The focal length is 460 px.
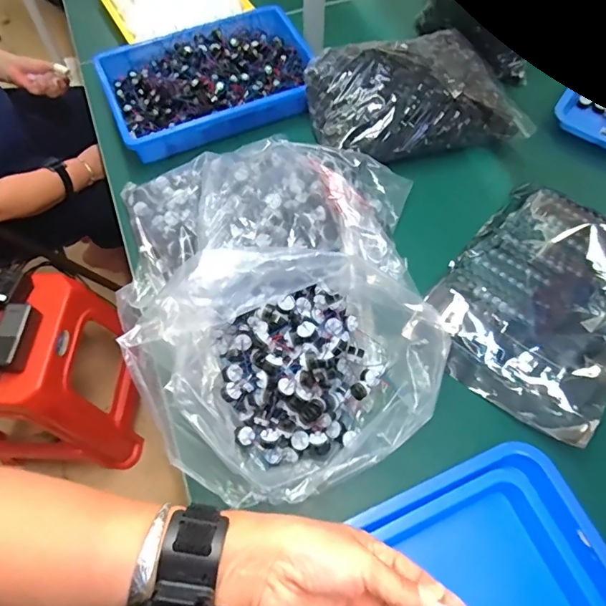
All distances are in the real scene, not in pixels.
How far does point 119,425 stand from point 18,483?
1.01 meters

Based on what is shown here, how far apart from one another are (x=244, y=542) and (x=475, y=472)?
0.35 m

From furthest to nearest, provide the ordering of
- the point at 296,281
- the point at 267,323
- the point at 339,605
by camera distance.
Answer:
the point at 267,323, the point at 296,281, the point at 339,605

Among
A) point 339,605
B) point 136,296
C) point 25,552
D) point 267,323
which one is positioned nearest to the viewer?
point 25,552

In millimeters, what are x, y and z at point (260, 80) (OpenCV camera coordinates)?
(-76, -397, 829)

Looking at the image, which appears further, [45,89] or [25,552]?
[45,89]

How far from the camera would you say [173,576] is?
26.7 centimetres

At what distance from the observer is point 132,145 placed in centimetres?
76.5

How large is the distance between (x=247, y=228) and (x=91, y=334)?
3.326 ft

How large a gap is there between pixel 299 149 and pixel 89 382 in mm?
1098

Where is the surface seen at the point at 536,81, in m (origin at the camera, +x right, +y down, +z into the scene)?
(0.451, -0.428, 0.896)

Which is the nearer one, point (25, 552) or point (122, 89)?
point (25, 552)

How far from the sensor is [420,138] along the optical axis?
2.465 ft

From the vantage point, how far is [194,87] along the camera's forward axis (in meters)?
0.83

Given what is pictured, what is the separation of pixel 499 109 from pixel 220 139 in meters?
0.49

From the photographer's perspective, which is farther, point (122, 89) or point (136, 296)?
point (122, 89)

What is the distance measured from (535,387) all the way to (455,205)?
15.91 inches

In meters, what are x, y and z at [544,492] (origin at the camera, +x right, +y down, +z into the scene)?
(0.282, 0.222, 0.544)

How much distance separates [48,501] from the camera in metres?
0.28

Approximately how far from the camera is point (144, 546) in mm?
270

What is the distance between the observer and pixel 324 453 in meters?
0.57

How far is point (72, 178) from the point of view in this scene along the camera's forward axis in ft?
3.39

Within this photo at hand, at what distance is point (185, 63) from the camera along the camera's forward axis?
86.1 cm
